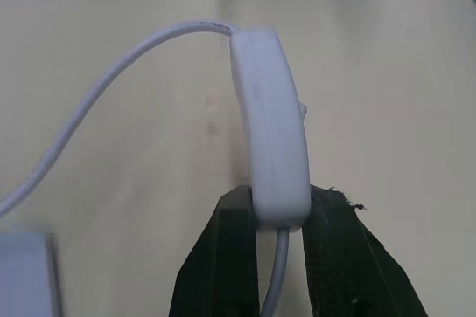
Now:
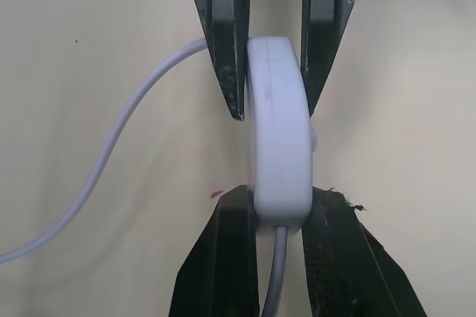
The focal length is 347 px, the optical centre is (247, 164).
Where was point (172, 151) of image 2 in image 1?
[170, 92]
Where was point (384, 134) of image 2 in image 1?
[361, 76]
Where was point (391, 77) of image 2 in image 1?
[367, 35]
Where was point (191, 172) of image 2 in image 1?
[186, 109]
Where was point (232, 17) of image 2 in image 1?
moved
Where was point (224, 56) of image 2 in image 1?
moved
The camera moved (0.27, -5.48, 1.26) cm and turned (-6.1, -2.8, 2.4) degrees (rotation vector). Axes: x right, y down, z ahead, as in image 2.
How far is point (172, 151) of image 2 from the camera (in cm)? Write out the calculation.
Same point in image 1: (170, 92)
Lens distortion: small
Corrected for the turn = (170, 92) rotated by (6.1, 2.8, -2.4) degrees = (182, 56)
Shift in y = 56 - 151 = -95 px
Pixels from centre = 56 - 164 = -108 px
Depth = (focal length · move down - pixels from centre · move ahead) / shift = (347 · (-5.48) - (-108) · 1.26) / (-95) = (-1901.56 - (-136.08)) / (-95) = -1765.48 / (-95) = 18.6 cm
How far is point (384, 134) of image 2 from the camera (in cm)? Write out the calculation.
Same point in image 1: (361, 76)
Lens distortion: small
Corrected for the turn = (361, 76) rotated by (6.1, 2.8, -2.4) degrees = (380, 28)
Shift in y = 28 - 134 = -106 px
Pixels from centre = 28 - 164 = -136 px
Depth = (focal length · move down - pixels from centre · move ahead) / shift = (347 · (-5.48) - (-136) · 1.26) / (-106) = (-1901.56 - (-171.36)) / (-106) = -1730.2 / (-106) = 16.3 cm
